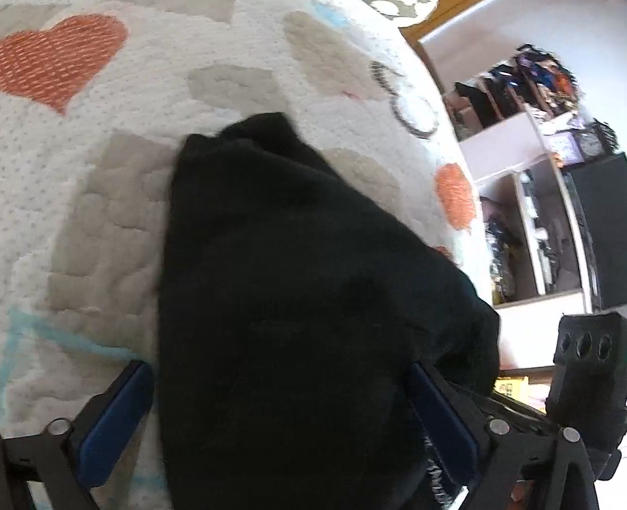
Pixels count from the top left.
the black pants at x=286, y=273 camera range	0.100 m
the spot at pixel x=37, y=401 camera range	0.060 m
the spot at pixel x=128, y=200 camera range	0.102 m
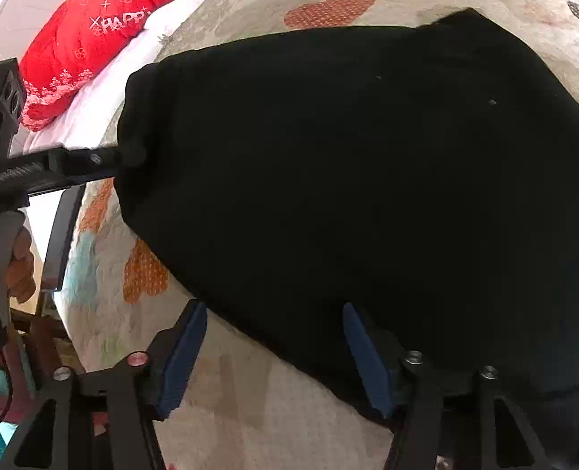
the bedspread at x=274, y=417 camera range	0.121 m
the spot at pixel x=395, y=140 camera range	0.124 m
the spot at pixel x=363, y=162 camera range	0.128 m
